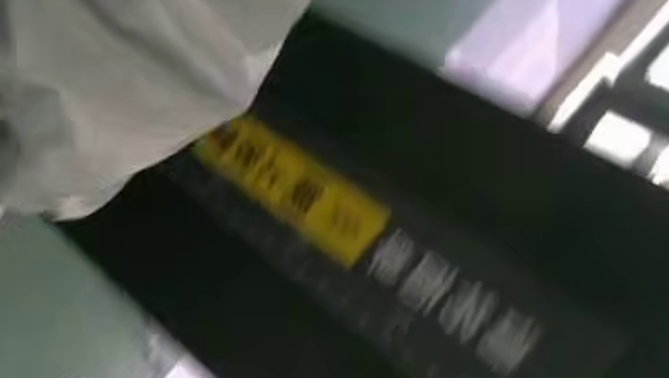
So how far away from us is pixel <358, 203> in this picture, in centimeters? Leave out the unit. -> 32.3
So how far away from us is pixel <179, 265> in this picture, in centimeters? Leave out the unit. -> 31.8
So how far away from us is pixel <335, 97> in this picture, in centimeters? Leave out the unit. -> 35.1
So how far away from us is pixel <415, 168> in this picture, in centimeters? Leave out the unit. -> 32.8
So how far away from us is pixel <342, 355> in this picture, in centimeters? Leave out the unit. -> 29.2
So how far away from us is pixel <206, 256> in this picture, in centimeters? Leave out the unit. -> 31.8
